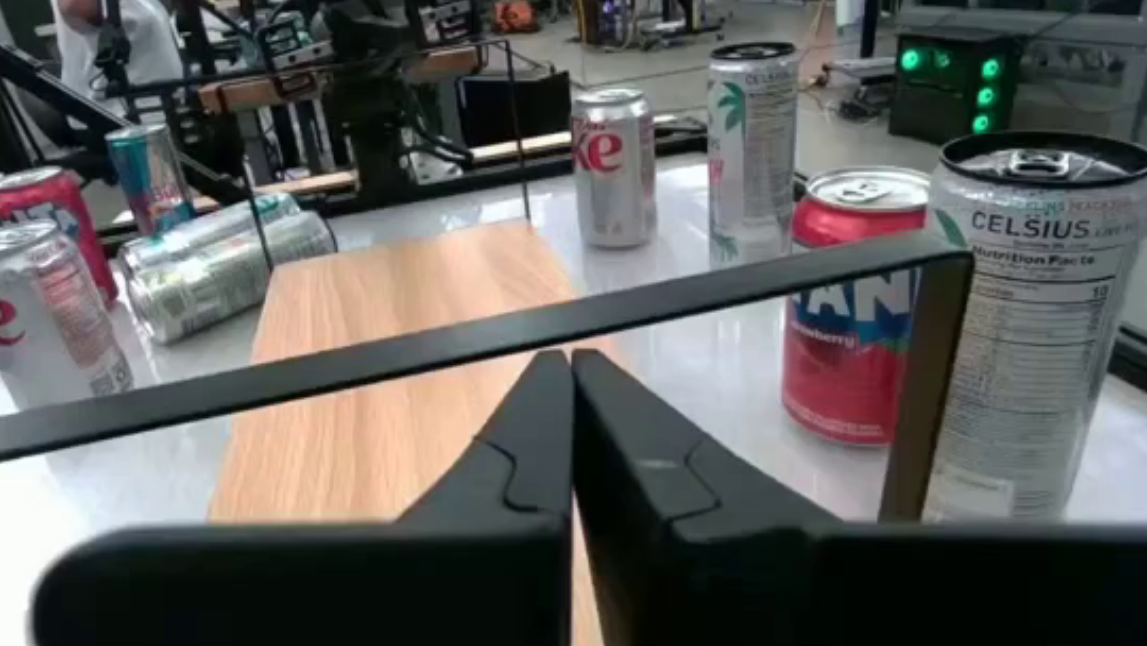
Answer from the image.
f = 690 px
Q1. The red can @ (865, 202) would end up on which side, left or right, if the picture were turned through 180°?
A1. left

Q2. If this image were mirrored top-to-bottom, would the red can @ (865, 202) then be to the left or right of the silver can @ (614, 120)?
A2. right

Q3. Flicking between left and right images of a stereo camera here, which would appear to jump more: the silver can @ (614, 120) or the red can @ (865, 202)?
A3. the red can

